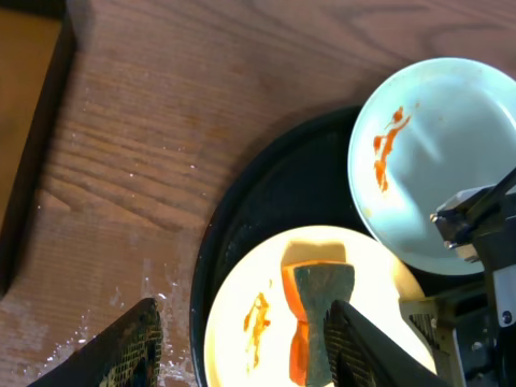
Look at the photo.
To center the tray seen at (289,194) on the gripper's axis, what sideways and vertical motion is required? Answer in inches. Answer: right by 1.6; down by 2.5
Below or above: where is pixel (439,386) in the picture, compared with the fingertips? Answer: Below.
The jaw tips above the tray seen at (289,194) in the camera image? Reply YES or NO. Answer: NO.
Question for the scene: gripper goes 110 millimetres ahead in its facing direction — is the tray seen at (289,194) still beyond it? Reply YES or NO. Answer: YES.
